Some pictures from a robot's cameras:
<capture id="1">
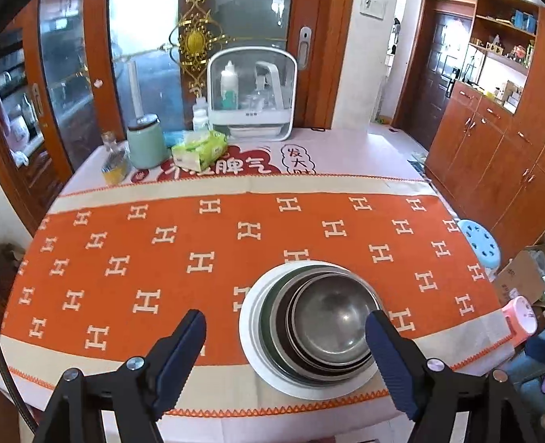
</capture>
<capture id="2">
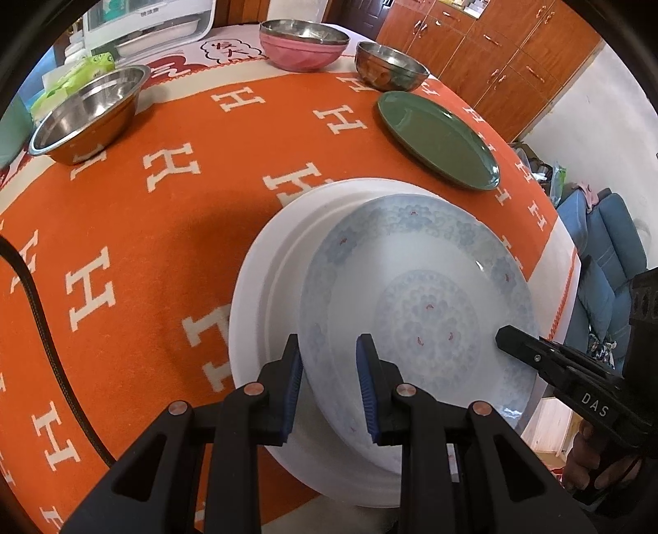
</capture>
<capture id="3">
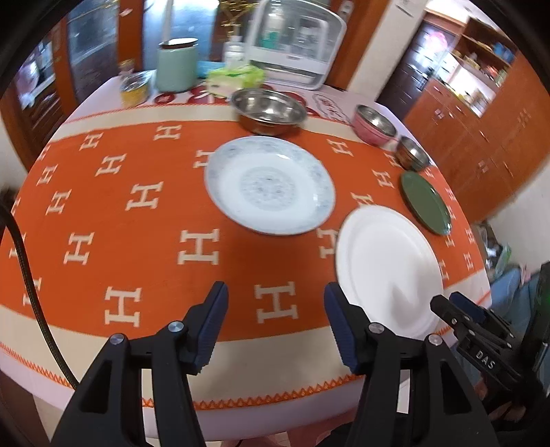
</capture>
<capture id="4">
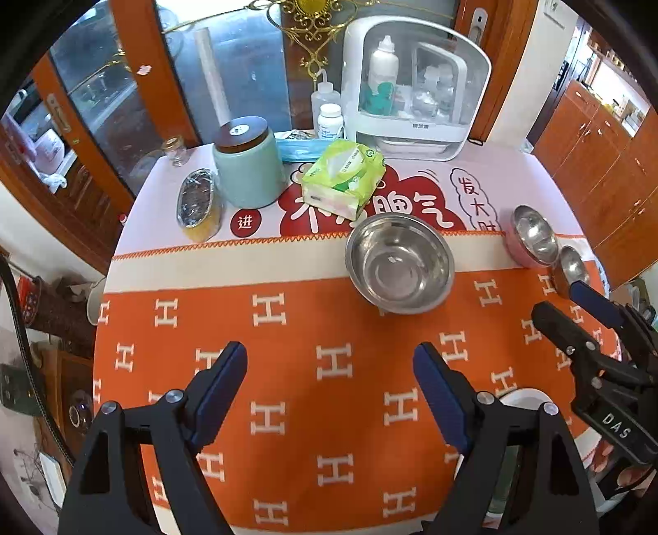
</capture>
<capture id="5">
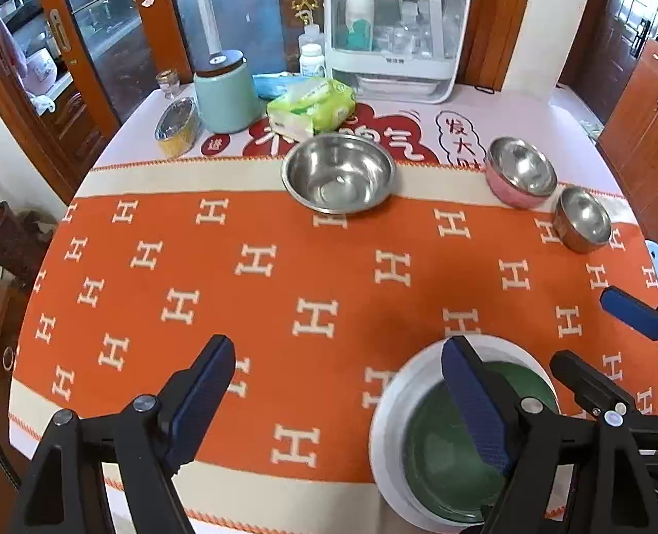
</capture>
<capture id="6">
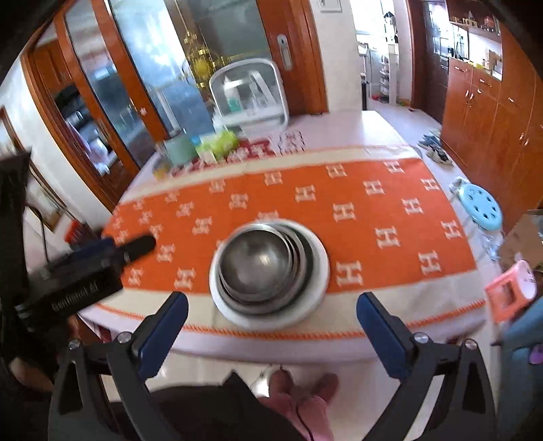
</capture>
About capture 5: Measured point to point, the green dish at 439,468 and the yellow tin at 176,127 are 629 mm apart.
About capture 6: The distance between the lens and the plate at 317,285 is 338 mm.
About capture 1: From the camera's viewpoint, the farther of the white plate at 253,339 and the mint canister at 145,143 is the mint canister.
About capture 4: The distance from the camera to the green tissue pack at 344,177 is 366 mm.
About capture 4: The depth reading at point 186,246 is 389 mm.
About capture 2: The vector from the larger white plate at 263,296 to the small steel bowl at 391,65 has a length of 315 mm.
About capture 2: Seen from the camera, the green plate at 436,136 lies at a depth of 256 mm.
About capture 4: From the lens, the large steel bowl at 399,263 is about 376 mm away.
